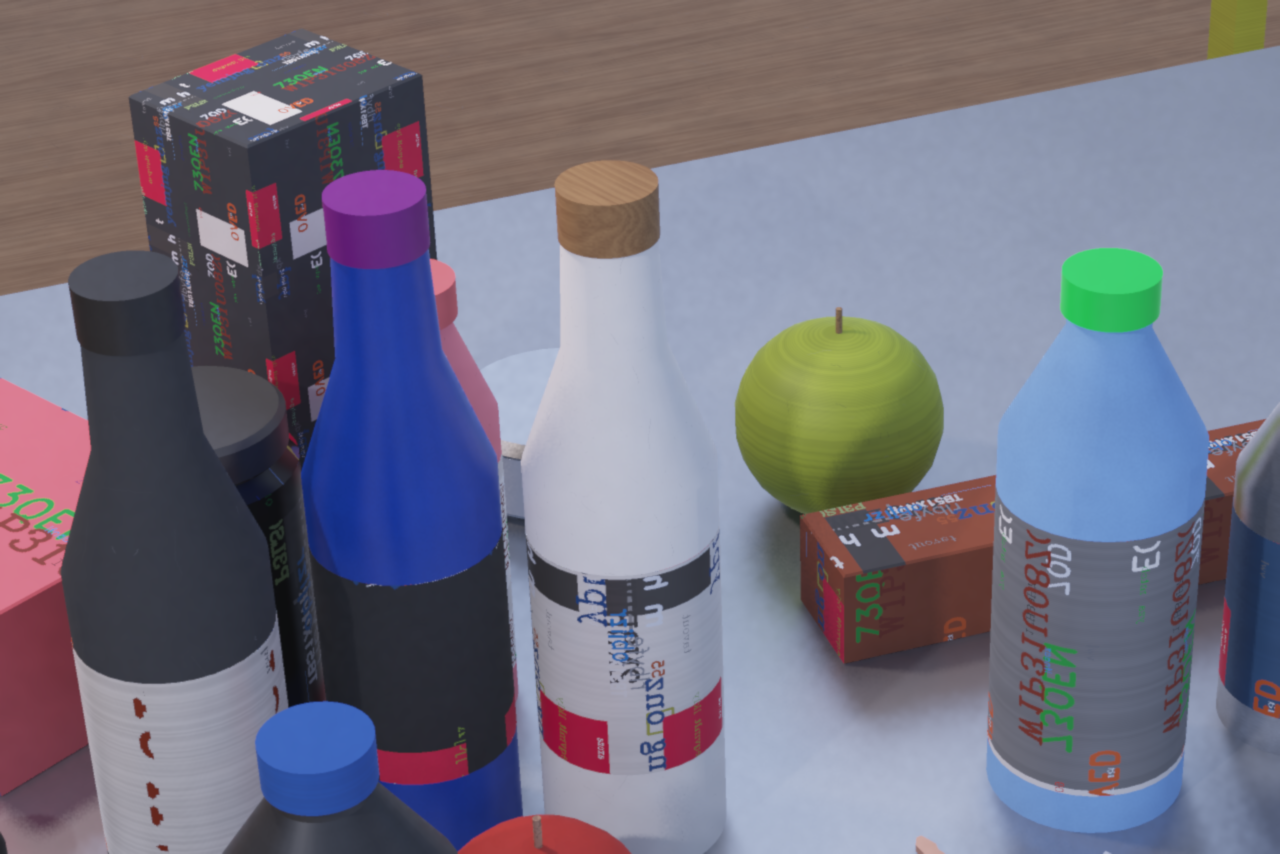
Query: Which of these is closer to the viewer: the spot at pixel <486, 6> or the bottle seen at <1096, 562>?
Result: The bottle seen at <1096, 562>
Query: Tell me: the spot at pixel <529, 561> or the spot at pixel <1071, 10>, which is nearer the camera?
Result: The spot at pixel <529, 561>
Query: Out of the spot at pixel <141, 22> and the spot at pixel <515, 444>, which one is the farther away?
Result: The spot at pixel <141, 22>
